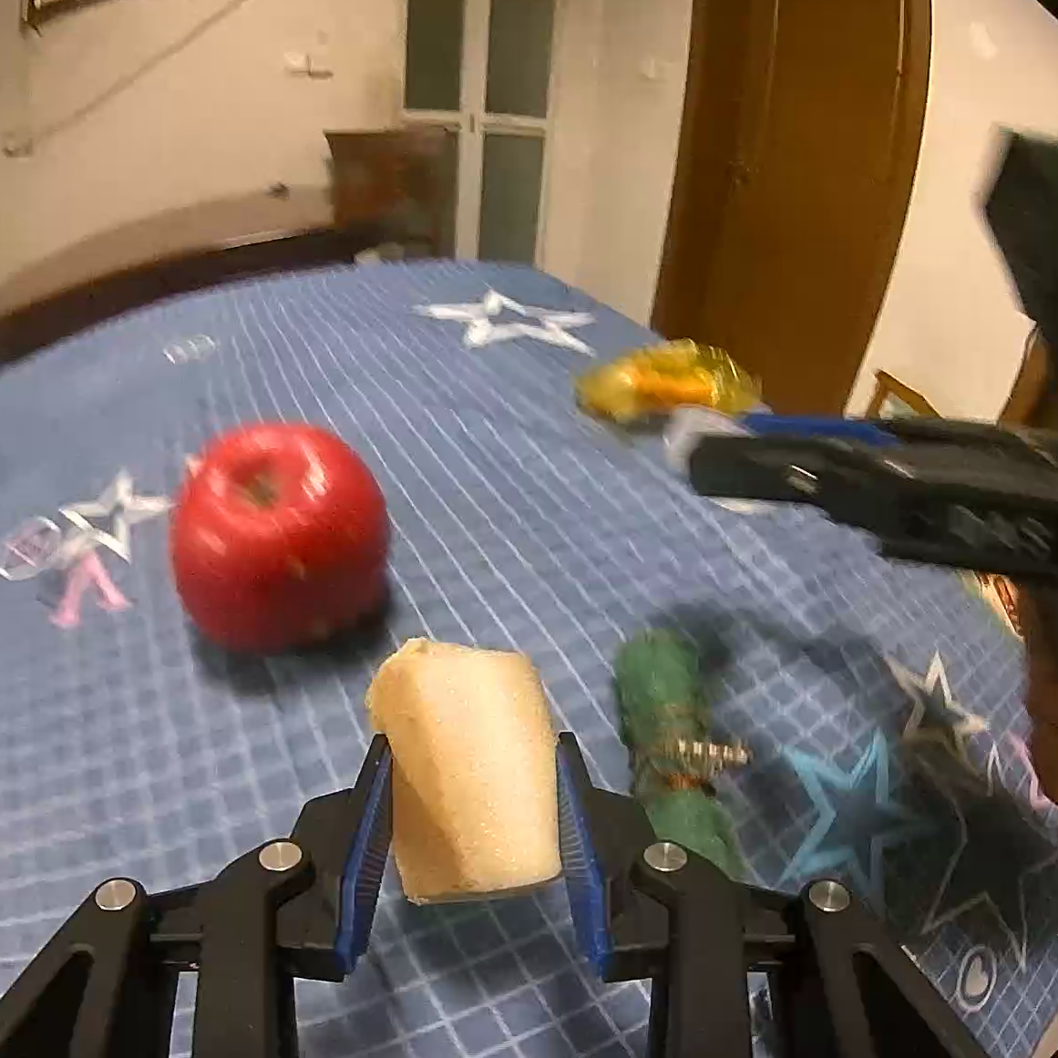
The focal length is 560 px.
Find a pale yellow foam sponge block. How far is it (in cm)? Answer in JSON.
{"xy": [470, 771], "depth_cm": 10.0}
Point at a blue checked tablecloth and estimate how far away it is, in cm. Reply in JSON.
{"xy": [475, 552], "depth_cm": 23.4}
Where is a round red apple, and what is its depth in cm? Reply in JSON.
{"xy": [279, 534], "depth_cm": 15.3}
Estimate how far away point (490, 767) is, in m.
0.102
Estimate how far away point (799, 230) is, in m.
1.280
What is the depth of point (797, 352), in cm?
151.1
